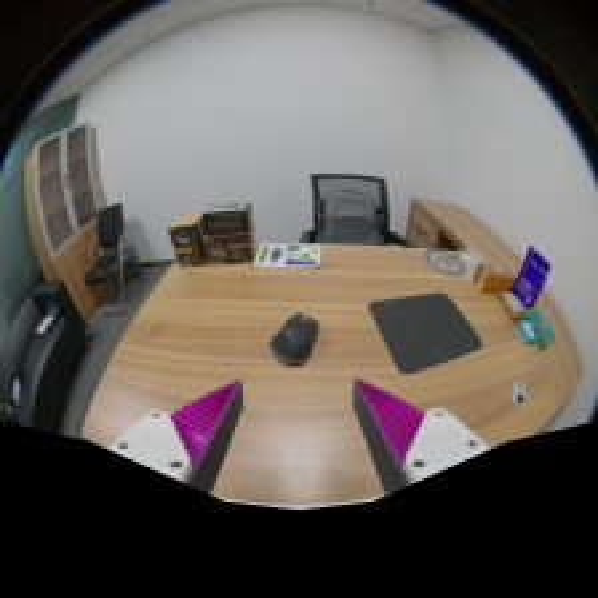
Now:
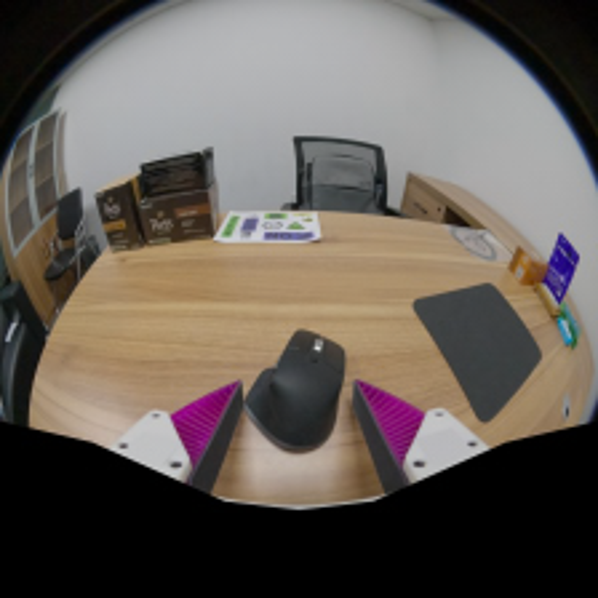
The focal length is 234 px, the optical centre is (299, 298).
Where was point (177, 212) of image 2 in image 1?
[229, 245]
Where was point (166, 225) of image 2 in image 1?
[222, 253]
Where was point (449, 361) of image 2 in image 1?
[384, 336]
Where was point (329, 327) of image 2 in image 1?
[315, 314]
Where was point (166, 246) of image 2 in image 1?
[221, 266]
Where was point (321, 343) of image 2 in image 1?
[307, 318]
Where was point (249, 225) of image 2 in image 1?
[275, 254]
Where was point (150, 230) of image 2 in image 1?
[210, 255]
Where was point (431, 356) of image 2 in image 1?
[372, 332]
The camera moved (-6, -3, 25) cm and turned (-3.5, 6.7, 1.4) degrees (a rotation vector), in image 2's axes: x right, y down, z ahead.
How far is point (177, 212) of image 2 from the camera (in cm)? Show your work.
Match in image 1: (229, 245)
Lens distortion: too large to triangulate
Estimated depth ≈ 36.1 cm
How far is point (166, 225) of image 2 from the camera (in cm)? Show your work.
Match in image 1: (222, 253)
Lens distortion: too large to triangulate
Estimated depth ≈ 37.2 cm
